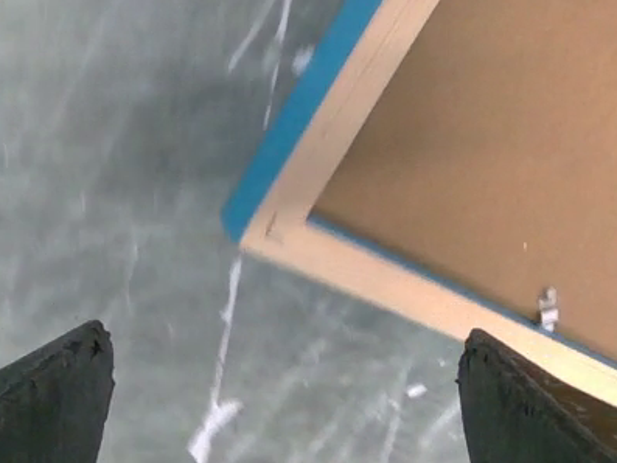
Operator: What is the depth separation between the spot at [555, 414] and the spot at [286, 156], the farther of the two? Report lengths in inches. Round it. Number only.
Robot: 4
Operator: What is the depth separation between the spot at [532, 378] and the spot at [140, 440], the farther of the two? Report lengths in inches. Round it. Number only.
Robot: 5
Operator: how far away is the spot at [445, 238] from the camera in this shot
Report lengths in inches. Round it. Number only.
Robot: 9
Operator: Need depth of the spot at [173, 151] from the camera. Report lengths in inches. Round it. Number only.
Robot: 8
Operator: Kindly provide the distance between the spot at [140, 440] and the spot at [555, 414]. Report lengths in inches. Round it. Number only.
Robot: 7
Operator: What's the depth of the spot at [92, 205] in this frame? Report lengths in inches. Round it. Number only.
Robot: 7
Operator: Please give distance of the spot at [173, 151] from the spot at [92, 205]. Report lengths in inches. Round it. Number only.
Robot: 1
